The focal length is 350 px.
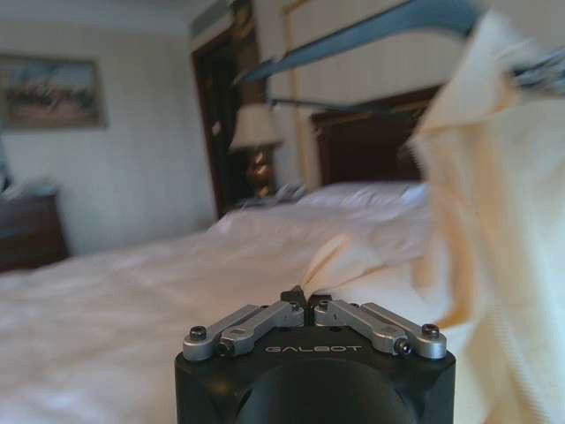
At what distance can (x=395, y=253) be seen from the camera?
98.7 cm

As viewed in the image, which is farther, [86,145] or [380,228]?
[86,145]

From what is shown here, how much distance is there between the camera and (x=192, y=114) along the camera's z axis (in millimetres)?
3808

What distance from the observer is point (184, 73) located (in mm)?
3718

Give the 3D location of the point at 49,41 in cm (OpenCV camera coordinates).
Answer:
(-199.5, -150.1, 293.9)

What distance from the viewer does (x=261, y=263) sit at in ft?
3.704

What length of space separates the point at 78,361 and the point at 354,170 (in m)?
1.989

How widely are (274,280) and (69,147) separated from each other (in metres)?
2.956

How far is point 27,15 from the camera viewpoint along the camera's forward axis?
2836 mm

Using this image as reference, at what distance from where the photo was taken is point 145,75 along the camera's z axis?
3.462 m

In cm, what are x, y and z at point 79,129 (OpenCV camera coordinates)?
(-184.7, -79.3, 312.7)

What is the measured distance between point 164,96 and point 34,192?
1606 millimetres

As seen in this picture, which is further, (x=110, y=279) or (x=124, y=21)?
(x=124, y=21)

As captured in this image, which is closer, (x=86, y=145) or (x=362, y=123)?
(x=362, y=123)

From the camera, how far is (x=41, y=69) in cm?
291.5

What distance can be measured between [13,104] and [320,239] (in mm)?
2980

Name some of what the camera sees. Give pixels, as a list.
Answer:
- hanging shirt (494, 177)
- sleeve (340, 256)

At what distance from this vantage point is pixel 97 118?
10.547 ft
